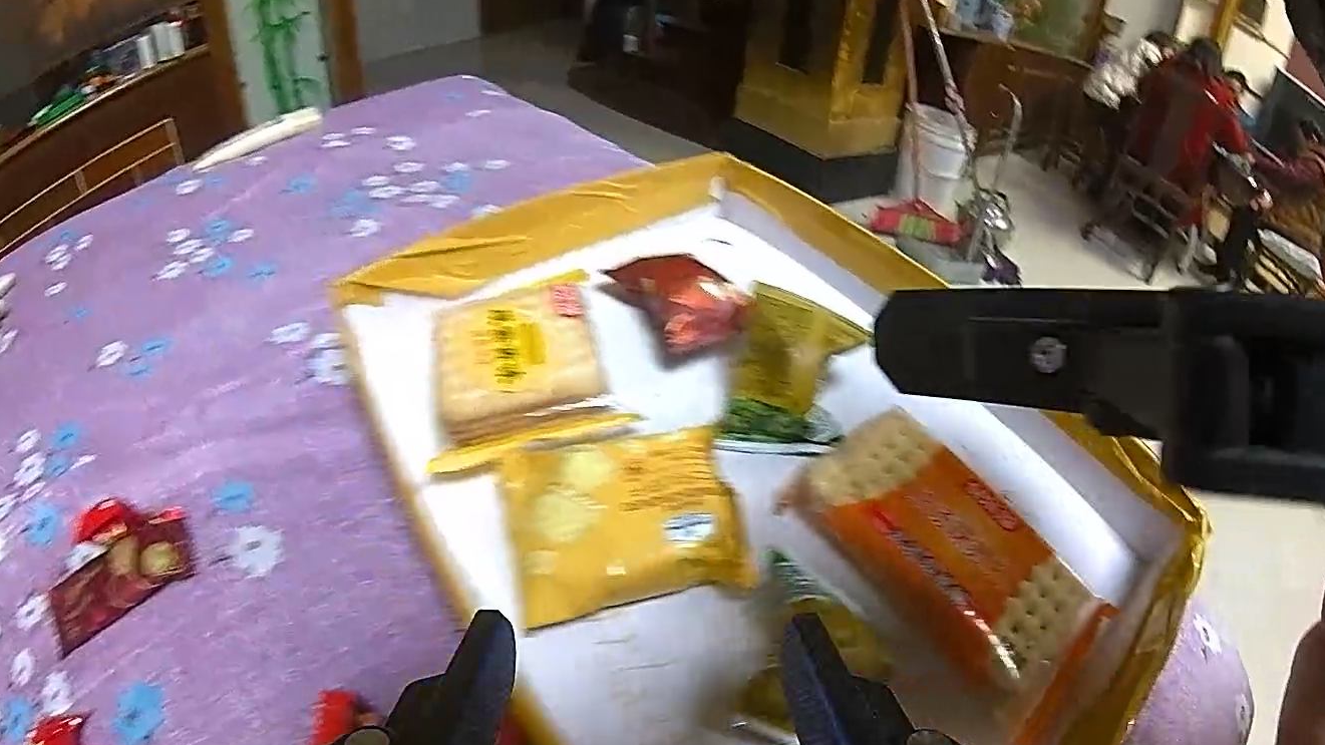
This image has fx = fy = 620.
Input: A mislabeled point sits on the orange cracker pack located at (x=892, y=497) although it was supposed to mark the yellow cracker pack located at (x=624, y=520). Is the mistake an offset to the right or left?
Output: right
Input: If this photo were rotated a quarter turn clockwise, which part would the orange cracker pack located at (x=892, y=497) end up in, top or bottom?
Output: bottom
